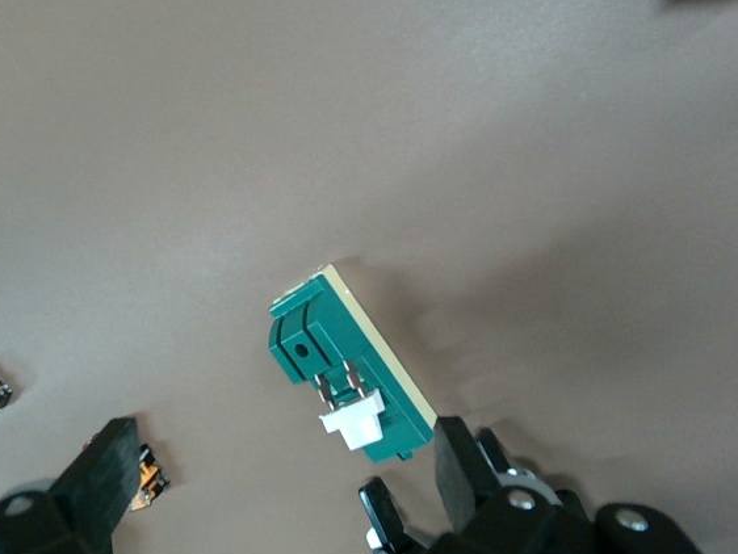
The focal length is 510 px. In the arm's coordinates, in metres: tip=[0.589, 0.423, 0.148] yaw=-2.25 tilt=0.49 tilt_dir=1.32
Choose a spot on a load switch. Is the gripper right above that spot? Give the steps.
Load switch: at (346, 365)
Going straight down, the gripper lands at: (415, 277)
Error right in the image: about -0.029 m
Error up in the image: about -0.045 m
Image right, in the arm's axes = (cos(yaw), sin(yaw)) = (cos(-2.25), sin(-2.25)) = (-0.628, -0.778)
Image up, in the arm's axes = (-sin(yaw), cos(yaw)) = (0.778, -0.628)
Move = error right * image right + error up * image up = -0.029 * (-0.628, -0.778) + (-0.045) * (0.778, -0.628) = (-0.017, 0.051) m
Target = tip + move = (0.589, 0.423) + (-0.017, 0.051) = (0.572, 0.474) m
Length of the move = sqrt((-0.017)^2 + 0.051^2) = 0.054 m
Lined up (within 0.02 m)? 0.054 >= 0.02, so no
